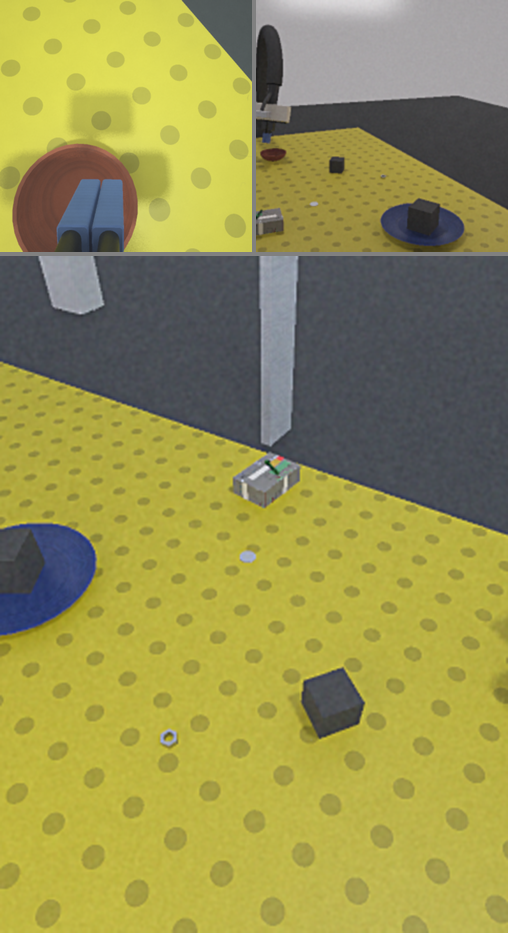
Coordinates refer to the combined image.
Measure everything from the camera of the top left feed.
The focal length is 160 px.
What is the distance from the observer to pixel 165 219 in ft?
0.507

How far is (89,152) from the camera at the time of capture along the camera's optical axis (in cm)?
14.2

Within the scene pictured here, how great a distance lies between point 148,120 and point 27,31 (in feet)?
0.567

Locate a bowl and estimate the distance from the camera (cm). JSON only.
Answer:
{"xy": [57, 189], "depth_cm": 14.7}

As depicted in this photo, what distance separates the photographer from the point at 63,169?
14.8cm

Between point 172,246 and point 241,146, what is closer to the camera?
point 172,246

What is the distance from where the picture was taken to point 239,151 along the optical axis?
0.175 m

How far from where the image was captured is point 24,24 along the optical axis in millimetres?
183

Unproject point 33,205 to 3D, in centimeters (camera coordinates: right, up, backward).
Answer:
(-7.8, -6.7, -13.3)

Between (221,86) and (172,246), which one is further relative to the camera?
(221,86)

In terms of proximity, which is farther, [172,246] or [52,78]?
[52,78]

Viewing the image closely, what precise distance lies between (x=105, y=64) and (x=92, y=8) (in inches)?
3.07

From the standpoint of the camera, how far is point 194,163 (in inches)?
6.62

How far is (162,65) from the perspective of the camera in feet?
0.617

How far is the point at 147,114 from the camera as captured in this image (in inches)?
6.87

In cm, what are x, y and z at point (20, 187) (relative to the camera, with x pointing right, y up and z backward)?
(-8.1, -4.8, -12.2)

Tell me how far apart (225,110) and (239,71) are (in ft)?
0.174

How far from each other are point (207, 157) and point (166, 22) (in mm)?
164
